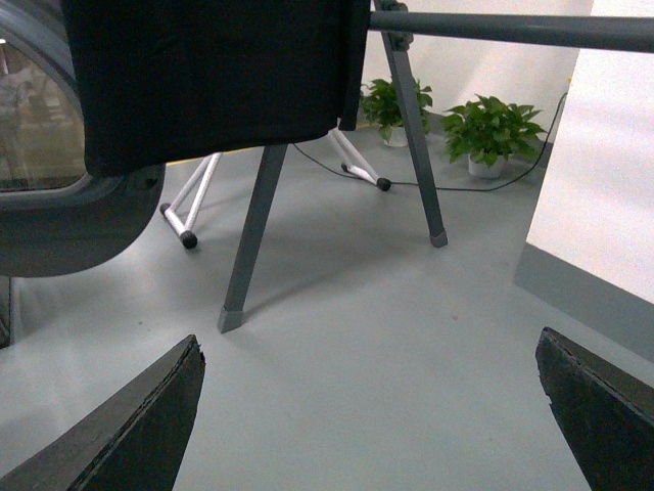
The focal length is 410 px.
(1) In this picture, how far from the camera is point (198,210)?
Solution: 50.6 inches
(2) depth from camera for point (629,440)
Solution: 2.9 inches
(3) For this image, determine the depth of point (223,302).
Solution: 39.4 inches
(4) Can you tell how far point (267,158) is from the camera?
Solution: 28.9 inches
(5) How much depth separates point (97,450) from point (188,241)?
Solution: 44.6 inches
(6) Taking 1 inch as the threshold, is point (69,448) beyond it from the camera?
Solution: Yep
